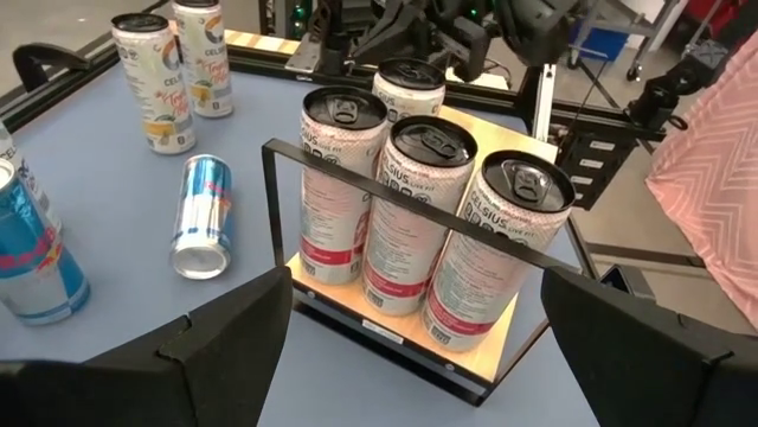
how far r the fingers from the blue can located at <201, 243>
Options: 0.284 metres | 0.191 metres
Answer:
0.284 metres
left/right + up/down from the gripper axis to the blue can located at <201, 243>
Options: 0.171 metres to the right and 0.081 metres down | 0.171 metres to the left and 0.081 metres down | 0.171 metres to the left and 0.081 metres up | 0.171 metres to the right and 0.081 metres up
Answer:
0.171 metres to the left and 0.081 metres down
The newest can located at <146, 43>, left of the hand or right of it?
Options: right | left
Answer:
left
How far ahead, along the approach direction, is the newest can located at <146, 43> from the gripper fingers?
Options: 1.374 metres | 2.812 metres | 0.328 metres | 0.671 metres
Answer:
0.328 metres
